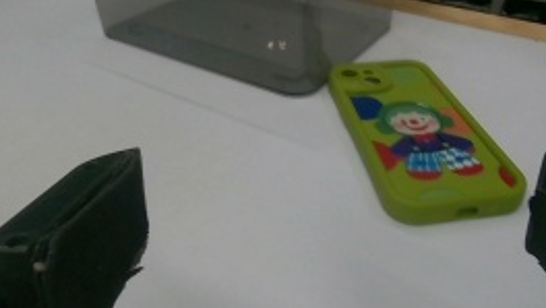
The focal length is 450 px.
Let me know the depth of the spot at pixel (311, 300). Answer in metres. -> 0.189 m
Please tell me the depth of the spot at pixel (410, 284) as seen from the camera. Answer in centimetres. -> 19.4 cm
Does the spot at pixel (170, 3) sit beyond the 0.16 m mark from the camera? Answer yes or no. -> yes
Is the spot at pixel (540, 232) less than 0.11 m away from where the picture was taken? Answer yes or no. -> yes
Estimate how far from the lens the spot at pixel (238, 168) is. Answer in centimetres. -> 26.0 cm
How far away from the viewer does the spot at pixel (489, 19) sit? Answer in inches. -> 18.6 in
